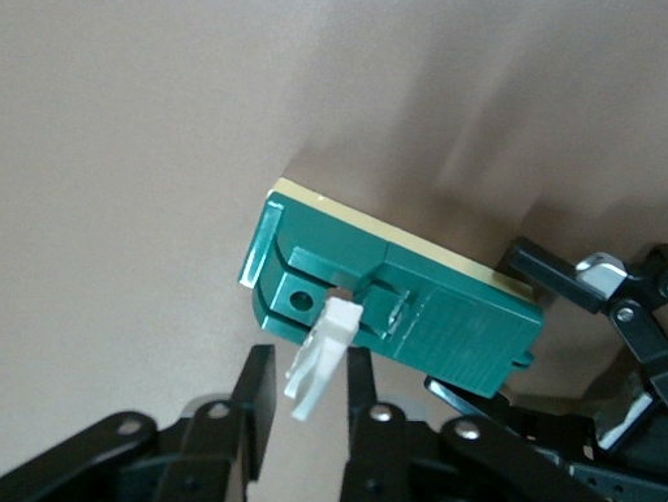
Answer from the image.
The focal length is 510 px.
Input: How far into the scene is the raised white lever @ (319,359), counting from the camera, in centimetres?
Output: It's 15.4 centimetres away.
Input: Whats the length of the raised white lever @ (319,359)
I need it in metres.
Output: 0.037 metres, roughly.
